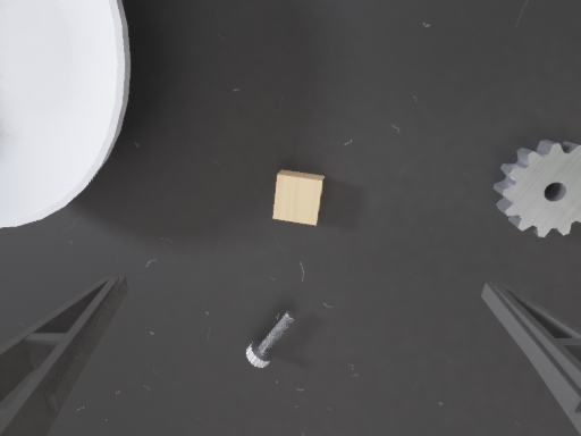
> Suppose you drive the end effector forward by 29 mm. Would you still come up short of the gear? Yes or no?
yes
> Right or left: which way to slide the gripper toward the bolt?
From what I can see, left.
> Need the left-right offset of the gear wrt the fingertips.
Estimate: 100 mm right.
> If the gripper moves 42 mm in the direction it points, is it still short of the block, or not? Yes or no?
yes
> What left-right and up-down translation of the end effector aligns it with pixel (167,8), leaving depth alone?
Needs 57 mm left and 71 mm up to point at pixel (167,8).
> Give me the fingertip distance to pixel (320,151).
94 mm from the fingertips.
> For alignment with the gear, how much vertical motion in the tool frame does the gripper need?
Go 4 mm up.
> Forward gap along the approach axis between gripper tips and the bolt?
About 75 mm along the axis.
